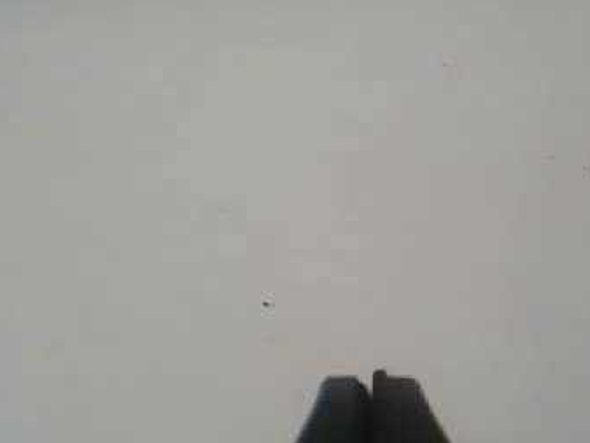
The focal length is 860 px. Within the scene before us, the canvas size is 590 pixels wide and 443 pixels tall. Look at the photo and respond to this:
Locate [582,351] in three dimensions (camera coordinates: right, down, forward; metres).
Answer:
(0.091, 0.041, 0.269)

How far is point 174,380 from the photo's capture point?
0.893 ft

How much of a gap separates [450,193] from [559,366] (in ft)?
0.28

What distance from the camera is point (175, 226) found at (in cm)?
32.2

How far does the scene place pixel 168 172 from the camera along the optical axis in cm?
34.4

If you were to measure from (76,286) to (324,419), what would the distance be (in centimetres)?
21.6

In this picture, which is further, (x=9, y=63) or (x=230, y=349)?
(x=9, y=63)

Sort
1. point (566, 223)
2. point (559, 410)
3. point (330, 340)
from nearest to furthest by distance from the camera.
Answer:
point (559, 410), point (330, 340), point (566, 223)

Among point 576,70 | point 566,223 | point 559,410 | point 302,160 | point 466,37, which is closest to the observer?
point 559,410

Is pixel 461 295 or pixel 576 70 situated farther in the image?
pixel 576 70

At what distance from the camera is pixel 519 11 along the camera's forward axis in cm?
41.5

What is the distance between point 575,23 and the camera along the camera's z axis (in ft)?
1.33

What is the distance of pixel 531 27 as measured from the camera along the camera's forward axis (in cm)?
40.4

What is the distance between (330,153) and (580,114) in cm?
10.7

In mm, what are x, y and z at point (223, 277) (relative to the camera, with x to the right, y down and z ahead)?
(-25, 19, 302)

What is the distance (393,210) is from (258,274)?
0.06m

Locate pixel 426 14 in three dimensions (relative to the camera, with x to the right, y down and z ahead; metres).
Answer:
(0.064, -0.101, 0.417)

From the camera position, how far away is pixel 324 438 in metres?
0.10

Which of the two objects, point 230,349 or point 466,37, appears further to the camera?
point 466,37

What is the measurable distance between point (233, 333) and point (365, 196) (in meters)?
0.08

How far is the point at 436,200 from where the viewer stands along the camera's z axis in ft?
1.06

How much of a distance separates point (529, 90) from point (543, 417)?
16.6 cm

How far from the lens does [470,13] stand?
41.6cm
